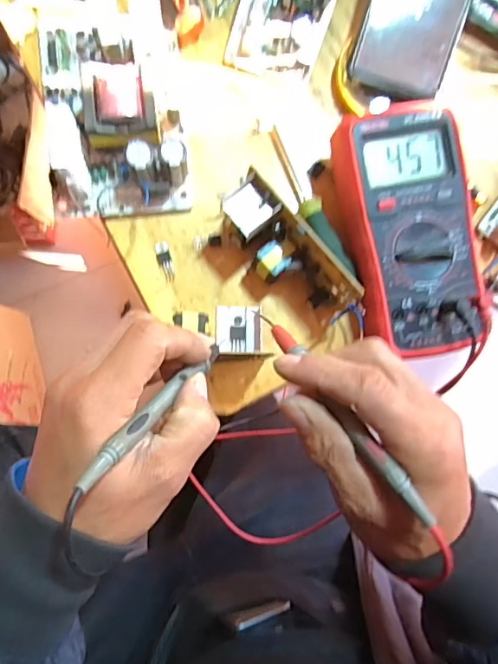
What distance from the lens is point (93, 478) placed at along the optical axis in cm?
21.1

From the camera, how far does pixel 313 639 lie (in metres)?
0.379

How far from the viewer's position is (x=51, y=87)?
388mm

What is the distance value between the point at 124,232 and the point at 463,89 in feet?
1.014

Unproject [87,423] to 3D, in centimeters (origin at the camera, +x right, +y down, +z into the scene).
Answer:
(-7.5, 4.2, 22.5)

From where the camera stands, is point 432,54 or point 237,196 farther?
point 432,54

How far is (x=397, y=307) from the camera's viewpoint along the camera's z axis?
365 mm

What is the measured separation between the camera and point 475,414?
94.4 cm

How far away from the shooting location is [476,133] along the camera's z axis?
0.425 metres

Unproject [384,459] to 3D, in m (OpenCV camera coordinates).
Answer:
(0.065, 0.062, 0.240)

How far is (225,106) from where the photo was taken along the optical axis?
15.92 inches

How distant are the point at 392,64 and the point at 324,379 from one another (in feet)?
0.947

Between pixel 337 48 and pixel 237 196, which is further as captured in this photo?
pixel 337 48

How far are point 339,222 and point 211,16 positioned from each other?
20.5 centimetres

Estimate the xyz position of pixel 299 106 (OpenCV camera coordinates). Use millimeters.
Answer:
(41, -186, 409)

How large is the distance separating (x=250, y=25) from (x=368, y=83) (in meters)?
0.105

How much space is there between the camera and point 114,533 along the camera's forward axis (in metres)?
0.238

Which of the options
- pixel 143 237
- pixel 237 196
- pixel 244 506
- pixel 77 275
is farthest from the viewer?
pixel 77 275

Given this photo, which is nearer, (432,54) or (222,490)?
(432,54)

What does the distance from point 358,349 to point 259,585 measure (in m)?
0.306

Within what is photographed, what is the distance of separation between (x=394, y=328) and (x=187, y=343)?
0.577ft

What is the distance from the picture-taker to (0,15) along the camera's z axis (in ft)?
1.297

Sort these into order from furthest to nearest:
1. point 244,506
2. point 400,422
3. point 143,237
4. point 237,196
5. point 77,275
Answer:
point 77,275, point 244,506, point 143,237, point 237,196, point 400,422
